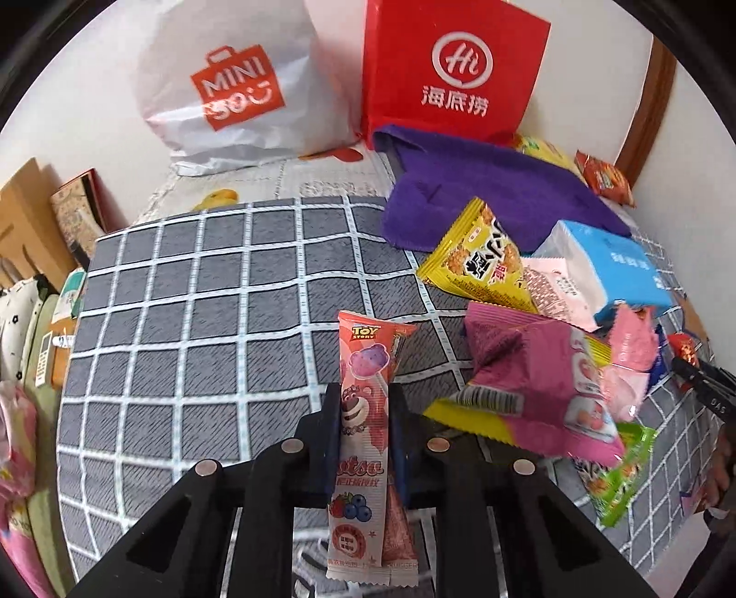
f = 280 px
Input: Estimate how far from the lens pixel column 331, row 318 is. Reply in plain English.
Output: Looks like 0.178 m.
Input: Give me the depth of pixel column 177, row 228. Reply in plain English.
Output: That's 0.199 m.
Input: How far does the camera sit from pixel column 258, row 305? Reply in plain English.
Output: Pixel column 258, row 305 sits about 0.180 m away.
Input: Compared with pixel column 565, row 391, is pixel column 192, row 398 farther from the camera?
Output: Yes.
